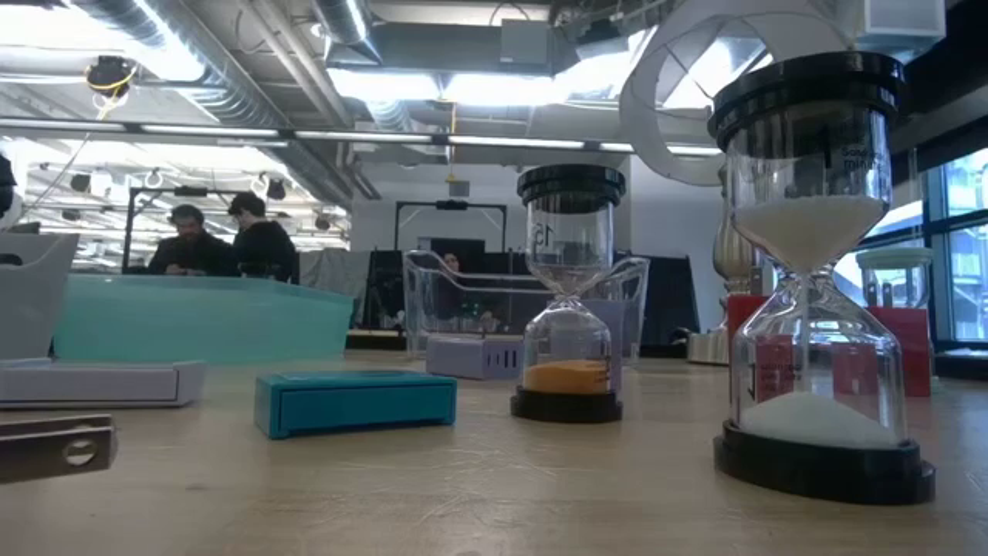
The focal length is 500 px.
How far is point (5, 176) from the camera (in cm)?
40.3
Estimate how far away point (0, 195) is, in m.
0.405
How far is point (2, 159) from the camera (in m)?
0.406
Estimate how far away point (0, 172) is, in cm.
40.1
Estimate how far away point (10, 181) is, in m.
0.406
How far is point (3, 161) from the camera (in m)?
0.407
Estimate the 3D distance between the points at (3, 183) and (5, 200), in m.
0.015
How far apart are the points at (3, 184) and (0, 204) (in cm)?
1.7
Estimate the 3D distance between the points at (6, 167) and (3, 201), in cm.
2.8
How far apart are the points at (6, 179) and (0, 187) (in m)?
0.009
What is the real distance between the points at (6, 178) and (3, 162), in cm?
1.4
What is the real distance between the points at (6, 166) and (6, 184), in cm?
1.5
